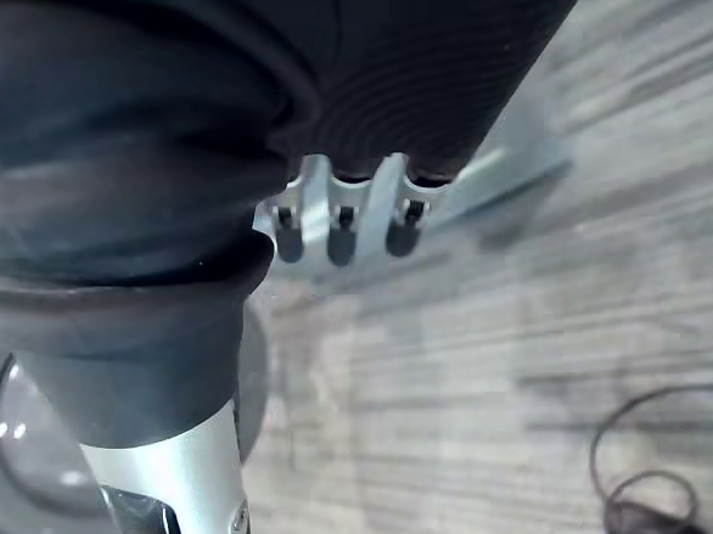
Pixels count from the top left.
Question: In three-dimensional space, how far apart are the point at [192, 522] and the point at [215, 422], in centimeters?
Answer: Straight-line distance, the point at [192, 522] to the point at [215, 422]: 2.4 centimeters.

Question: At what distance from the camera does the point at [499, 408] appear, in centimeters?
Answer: The camera sees the point at [499, 408] at a depth of 61.9 centimeters.

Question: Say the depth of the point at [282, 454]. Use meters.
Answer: The point at [282, 454] has a depth from the camera of 1.040 meters.

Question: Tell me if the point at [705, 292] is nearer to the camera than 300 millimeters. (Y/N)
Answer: N

